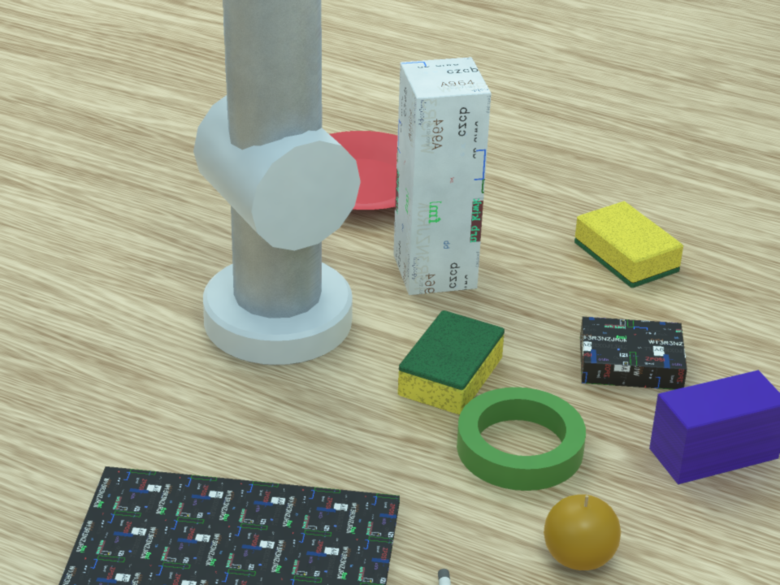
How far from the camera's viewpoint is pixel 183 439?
1402 mm

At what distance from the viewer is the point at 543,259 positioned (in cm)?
164.8

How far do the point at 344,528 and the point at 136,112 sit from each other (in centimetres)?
74.2

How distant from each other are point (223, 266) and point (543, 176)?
38.6 cm

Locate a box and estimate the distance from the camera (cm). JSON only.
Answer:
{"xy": [440, 174], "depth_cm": 151.6}

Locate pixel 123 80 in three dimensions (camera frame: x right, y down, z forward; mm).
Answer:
(-318, -254, 1940)

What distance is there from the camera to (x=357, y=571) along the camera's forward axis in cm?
126.4

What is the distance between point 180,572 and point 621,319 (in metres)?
0.50

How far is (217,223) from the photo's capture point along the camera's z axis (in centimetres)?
168.6

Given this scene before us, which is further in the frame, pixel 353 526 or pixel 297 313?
pixel 297 313

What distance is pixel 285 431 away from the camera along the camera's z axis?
1.41 metres

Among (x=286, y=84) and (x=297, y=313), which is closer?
(x=286, y=84)

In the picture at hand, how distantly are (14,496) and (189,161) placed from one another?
555mm

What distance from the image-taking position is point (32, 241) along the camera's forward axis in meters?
1.65

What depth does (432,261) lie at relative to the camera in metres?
1.57

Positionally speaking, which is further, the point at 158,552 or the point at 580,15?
the point at 580,15

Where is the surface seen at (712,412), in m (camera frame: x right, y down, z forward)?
(0.268, 0.100, 1.353)

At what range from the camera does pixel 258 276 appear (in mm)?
1470
